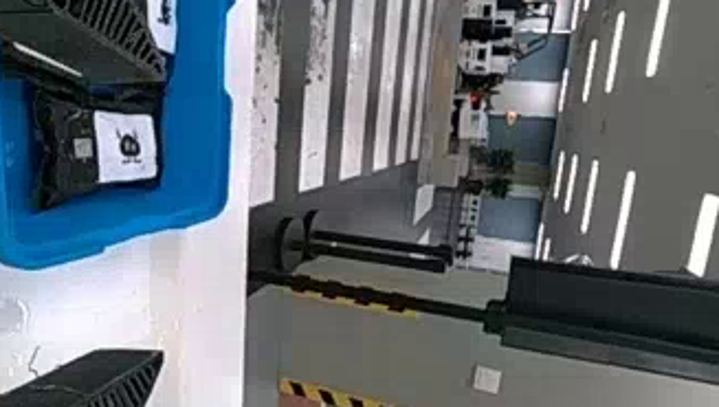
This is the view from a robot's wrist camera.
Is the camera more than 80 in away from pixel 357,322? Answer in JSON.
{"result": true}
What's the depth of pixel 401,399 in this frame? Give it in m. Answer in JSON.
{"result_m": 2.539}
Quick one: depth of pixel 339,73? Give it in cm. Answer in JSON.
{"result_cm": 313.6}
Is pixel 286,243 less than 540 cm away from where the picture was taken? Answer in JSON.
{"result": true}
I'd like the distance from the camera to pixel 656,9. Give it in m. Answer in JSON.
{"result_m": 5.849}
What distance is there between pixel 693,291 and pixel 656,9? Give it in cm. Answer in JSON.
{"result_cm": 558.2}
